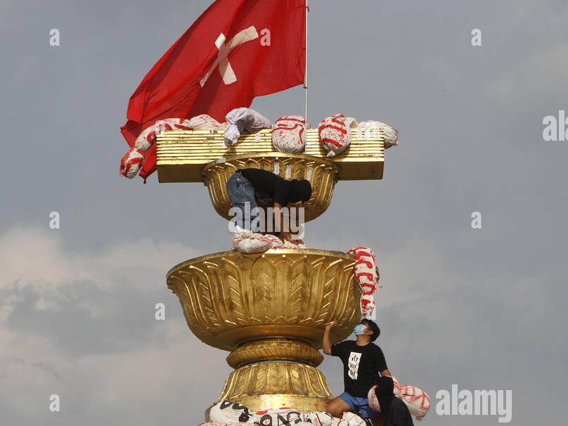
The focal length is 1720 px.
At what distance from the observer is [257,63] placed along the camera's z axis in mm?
24758

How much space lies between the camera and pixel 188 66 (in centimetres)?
2470

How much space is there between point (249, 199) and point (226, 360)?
225 centimetres

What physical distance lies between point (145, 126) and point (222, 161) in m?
1.79

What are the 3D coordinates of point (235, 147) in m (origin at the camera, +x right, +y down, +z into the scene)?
(-0.65, -0.89, 23.23)

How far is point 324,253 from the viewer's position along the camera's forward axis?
22.4 metres

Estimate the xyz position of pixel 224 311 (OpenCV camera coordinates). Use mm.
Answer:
(-782, 1290, 22625)

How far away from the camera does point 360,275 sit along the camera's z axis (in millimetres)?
22467

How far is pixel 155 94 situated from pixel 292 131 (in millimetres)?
2708

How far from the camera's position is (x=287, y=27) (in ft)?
80.6

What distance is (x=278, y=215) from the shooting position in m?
22.8

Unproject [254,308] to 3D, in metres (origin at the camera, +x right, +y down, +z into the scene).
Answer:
(-0.39, 1.25, 22.51)

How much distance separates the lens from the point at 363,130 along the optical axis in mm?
23499

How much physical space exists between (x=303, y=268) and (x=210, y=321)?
147 centimetres

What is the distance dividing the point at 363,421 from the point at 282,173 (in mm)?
3659

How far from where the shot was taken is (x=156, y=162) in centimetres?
2357

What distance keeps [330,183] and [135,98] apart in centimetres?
328

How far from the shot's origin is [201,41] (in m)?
24.7
